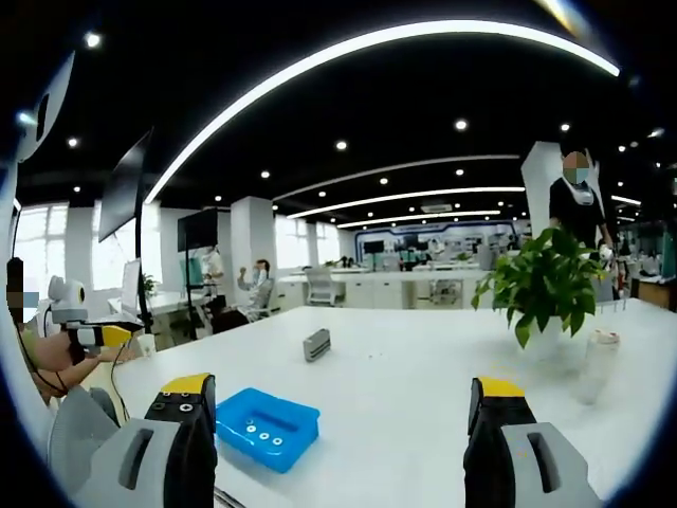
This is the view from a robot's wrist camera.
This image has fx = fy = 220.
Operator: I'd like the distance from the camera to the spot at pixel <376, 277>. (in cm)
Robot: It's roughly 285.3 cm from the lens.
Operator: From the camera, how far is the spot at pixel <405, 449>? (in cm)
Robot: 24.8 cm.
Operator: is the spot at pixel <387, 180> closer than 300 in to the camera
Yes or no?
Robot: Yes.
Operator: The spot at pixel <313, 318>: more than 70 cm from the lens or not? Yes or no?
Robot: Yes.
